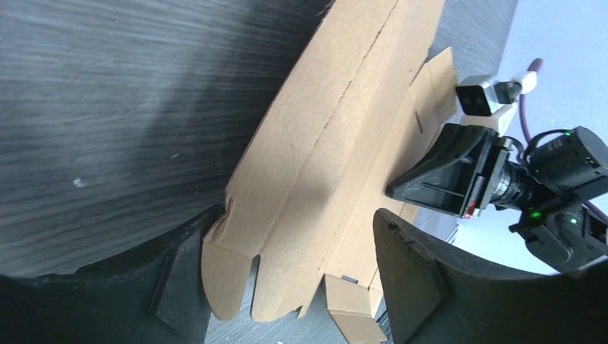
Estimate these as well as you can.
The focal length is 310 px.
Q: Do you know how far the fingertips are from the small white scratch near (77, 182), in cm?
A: 8.9
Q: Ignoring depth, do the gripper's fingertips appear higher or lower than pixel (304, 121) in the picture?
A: lower
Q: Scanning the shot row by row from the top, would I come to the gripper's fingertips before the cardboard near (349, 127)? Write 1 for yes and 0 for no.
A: 0
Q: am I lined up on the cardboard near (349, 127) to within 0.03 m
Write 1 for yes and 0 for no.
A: 0
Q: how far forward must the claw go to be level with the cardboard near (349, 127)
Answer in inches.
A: 0.5
